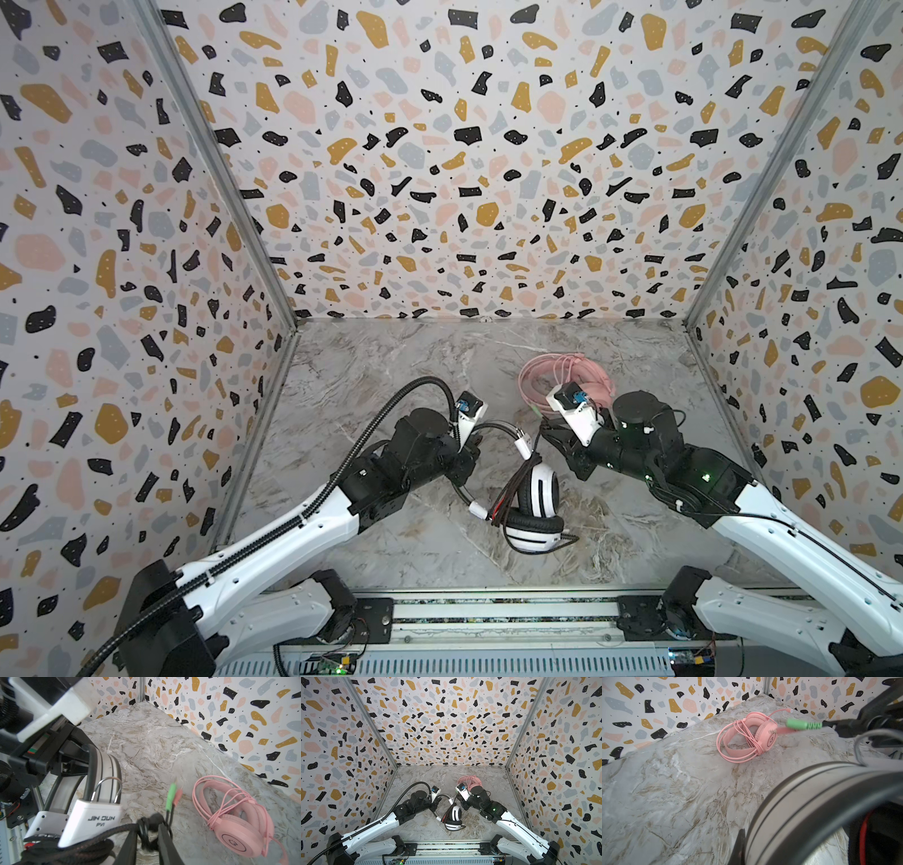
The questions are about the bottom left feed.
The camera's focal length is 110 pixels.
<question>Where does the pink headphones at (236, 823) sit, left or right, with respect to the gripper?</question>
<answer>It's right for the pink headphones at (236, 823).</answer>
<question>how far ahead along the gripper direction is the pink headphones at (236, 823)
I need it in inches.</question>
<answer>The pink headphones at (236, 823): 4.5 inches.</answer>
